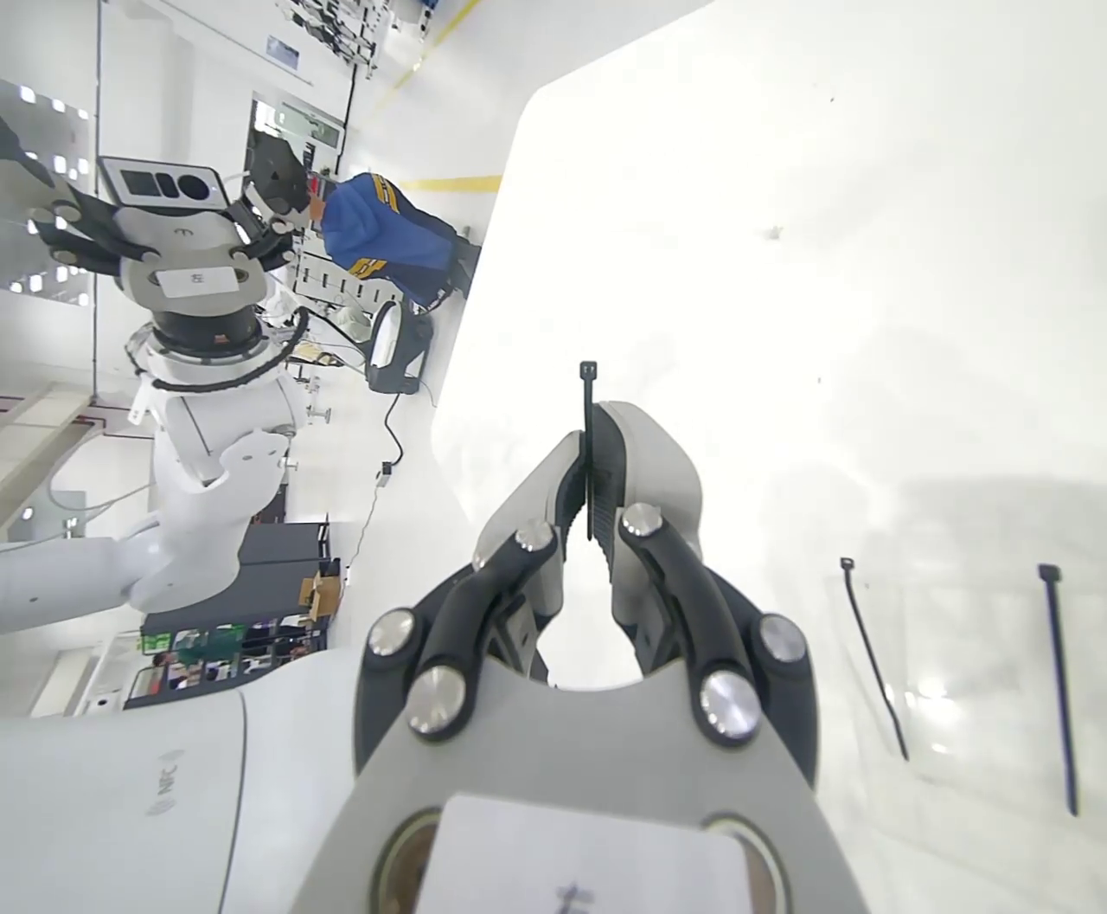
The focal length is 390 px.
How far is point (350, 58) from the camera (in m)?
4.751
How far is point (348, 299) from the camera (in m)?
3.348
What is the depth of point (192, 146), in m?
4.614
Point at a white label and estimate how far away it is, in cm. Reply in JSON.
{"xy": [497, 858], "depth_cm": 4.2}
